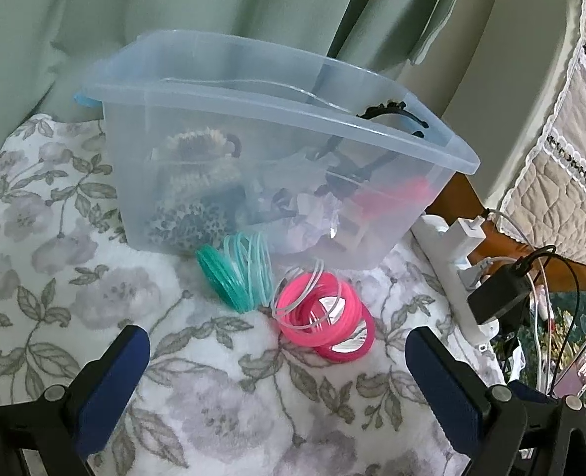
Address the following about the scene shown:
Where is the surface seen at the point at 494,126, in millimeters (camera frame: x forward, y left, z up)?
(320, -270, 147)

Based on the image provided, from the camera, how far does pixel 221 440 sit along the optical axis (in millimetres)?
168

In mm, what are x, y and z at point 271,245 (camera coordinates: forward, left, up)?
(266, 19, -7)

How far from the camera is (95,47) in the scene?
0.954 feet

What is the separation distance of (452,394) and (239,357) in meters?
0.18

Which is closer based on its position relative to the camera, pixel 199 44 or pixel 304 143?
pixel 304 143

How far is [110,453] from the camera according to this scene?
0.13m

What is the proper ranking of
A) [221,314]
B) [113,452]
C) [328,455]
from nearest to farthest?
1. [113,452]
2. [328,455]
3. [221,314]

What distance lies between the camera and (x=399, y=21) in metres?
0.31

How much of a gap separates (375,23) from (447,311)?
14.23 inches

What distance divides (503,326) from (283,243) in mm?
400

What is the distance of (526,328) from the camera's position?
37.7 centimetres

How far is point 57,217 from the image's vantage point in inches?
9.57

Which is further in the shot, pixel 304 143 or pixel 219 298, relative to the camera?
pixel 219 298

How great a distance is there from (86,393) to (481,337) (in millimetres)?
356

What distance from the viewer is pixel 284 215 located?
0.24 m

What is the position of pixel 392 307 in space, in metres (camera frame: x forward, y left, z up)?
(0.295, -0.102, -0.070)

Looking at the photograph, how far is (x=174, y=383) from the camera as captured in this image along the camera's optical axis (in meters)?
0.19

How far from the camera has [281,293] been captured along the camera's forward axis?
0.815 ft

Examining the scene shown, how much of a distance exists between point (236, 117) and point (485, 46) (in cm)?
41.3

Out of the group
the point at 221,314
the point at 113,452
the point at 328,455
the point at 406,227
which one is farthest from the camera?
the point at 406,227

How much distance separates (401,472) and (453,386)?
18.4 cm

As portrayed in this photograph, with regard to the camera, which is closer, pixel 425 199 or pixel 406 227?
pixel 425 199
